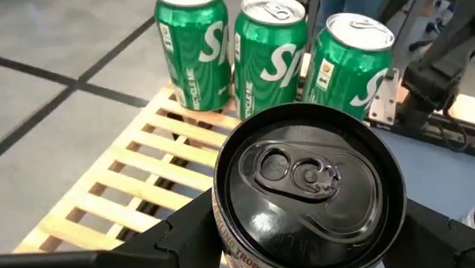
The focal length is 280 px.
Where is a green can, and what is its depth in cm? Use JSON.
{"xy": [190, 11], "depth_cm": 23.5}
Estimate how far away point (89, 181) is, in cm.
25.8
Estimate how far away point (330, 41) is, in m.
0.219
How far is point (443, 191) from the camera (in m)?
0.481
